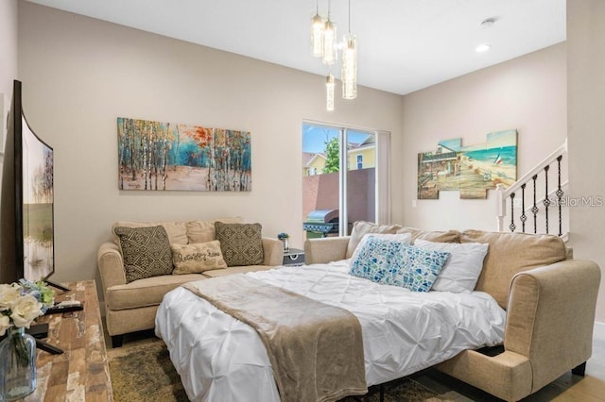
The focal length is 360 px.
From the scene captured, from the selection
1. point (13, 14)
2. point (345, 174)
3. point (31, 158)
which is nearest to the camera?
point (31, 158)

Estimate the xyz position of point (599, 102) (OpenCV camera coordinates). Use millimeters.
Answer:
(2451, -815, 2990)

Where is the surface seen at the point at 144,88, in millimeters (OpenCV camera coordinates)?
(-1653, -1179, 3785)

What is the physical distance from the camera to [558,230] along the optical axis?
4.05m

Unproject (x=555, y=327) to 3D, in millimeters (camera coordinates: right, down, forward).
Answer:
(1404, 706, 2014)

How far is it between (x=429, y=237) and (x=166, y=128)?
2873mm

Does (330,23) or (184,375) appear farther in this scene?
(330,23)

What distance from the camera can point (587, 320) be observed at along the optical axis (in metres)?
2.24

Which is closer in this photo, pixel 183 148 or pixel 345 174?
pixel 183 148

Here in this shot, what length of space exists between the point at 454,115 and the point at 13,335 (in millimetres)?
5435

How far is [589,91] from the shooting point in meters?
3.05

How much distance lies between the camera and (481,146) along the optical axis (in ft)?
16.0

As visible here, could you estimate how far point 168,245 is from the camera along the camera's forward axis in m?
3.42

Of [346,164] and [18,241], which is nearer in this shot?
[18,241]

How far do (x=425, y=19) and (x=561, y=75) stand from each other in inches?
71.6

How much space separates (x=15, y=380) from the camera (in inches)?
39.7

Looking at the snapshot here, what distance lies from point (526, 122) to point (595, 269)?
277 cm

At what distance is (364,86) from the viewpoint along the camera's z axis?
5.58 metres

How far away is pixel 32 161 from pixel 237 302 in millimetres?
1315

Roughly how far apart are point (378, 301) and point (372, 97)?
4269 millimetres

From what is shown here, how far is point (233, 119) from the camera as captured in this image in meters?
4.34

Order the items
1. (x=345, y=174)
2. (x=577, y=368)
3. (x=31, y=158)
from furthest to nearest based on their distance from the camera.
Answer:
(x=345, y=174), (x=577, y=368), (x=31, y=158)

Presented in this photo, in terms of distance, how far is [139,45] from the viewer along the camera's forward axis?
3756mm
